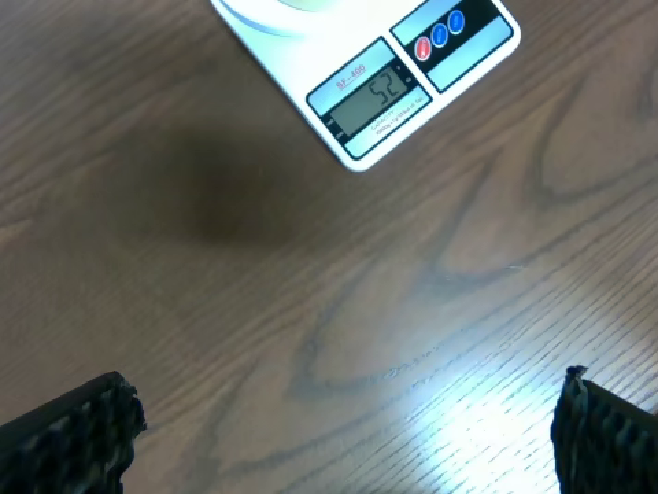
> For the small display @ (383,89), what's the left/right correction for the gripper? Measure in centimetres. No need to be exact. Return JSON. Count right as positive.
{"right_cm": 2}
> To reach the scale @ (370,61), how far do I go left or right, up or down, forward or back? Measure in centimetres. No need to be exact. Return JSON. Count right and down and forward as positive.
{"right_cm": 1, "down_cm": -5, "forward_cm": 25}
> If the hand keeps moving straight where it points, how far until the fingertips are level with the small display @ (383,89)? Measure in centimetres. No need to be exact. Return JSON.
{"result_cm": 24}
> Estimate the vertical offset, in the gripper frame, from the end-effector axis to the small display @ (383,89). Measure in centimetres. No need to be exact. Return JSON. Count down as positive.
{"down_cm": -4}
